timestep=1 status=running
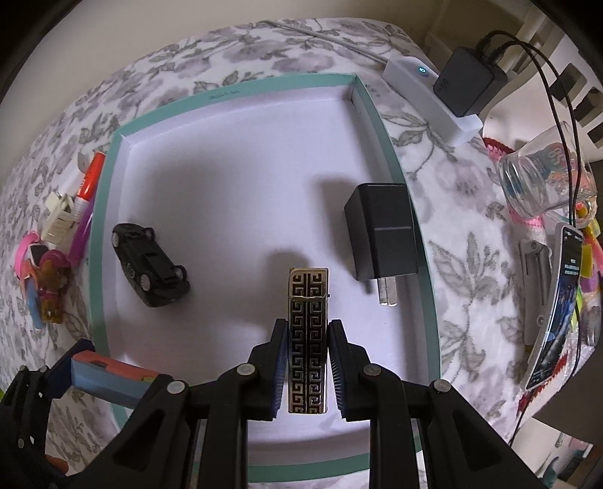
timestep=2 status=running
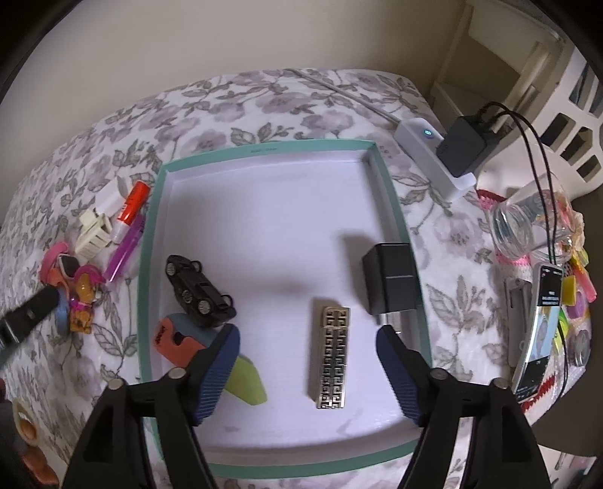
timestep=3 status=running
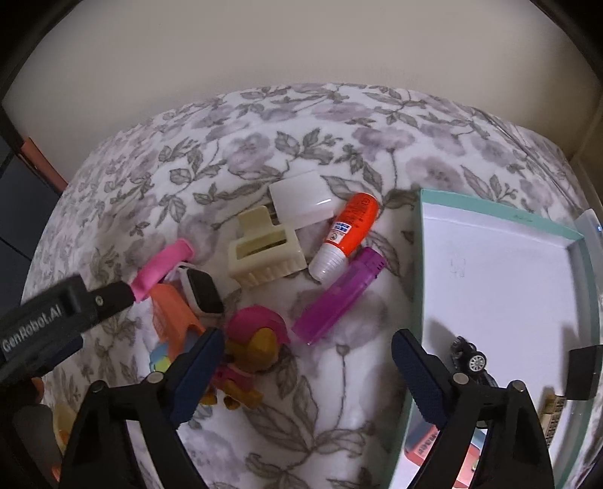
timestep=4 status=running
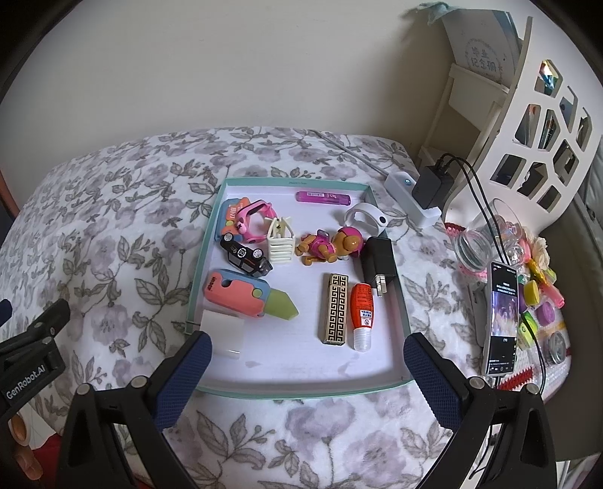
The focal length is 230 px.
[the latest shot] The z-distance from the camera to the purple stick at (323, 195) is 34.5 cm.
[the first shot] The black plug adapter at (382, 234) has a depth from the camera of 11.3 cm.
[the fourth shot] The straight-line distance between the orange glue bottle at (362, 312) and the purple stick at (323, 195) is 19.3 cm.
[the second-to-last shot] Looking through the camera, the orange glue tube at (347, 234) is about 15.9 cm away.
